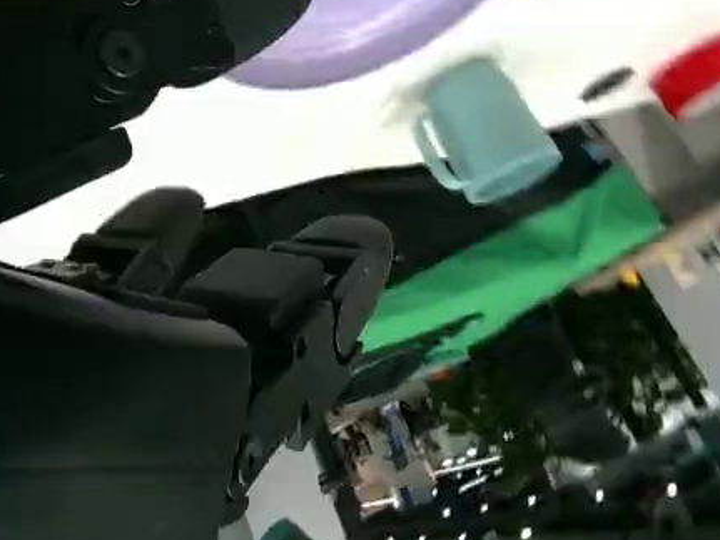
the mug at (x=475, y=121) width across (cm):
9.2
